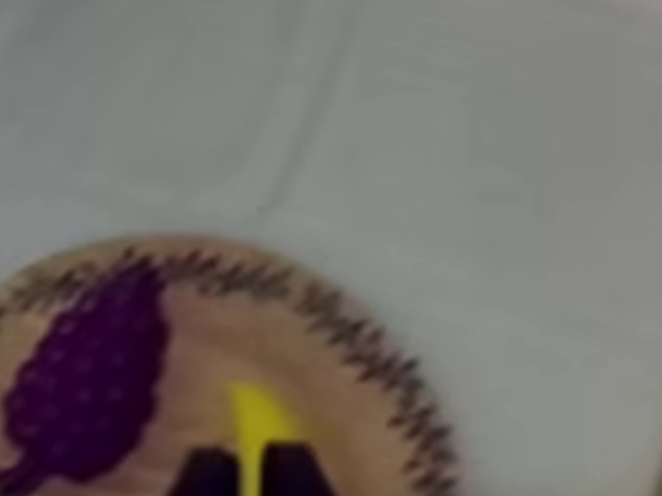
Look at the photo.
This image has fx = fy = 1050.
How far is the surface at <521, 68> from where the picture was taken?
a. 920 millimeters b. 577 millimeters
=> b
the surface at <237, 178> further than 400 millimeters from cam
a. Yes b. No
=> a
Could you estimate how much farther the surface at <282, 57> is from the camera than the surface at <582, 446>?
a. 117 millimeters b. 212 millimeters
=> a
